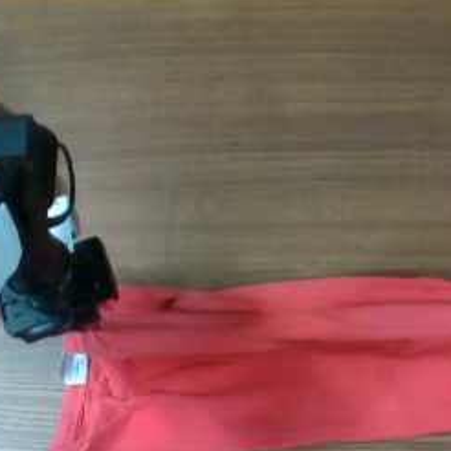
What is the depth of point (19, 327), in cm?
73.5
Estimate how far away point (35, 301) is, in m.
0.707
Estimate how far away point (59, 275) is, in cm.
69.7
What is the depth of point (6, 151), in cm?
65.4
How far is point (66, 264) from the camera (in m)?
0.706
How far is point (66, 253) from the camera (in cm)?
71.4
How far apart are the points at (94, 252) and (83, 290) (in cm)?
3.8
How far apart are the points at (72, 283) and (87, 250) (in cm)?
4.7
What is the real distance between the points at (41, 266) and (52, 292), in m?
0.039
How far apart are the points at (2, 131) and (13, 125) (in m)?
0.010
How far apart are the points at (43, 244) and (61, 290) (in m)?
0.059
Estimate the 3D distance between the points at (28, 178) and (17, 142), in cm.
8.1
